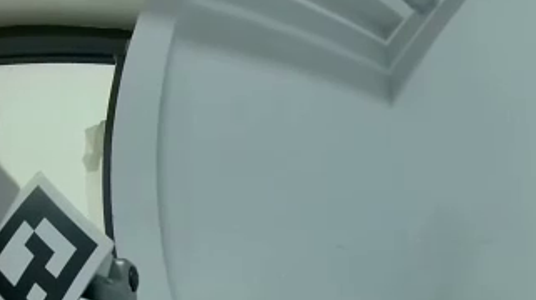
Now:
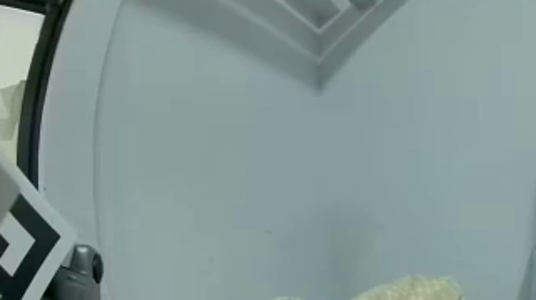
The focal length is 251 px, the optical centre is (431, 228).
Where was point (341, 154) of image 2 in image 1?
[416, 165]
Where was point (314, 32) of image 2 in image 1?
[381, 44]
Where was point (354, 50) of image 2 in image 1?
[422, 57]
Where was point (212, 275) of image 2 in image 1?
[280, 289]
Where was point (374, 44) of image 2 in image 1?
[441, 47]
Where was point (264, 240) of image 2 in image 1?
[335, 255]
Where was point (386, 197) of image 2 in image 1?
[463, 210]
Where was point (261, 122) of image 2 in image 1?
[330, 140]
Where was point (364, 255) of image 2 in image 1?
[441, 271]
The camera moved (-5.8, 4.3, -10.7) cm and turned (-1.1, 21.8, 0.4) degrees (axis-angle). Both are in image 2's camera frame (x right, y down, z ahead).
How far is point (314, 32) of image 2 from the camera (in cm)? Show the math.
In image 1: (381, 44)
Lens distortion: too large to triangulate
Estimated depth ≈ 104.0 cm
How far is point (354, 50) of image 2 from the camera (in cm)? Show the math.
In image 1: (422, 57)
Lens distortion: too large to triangulate
Estimated depth ≈ 104.4 cm
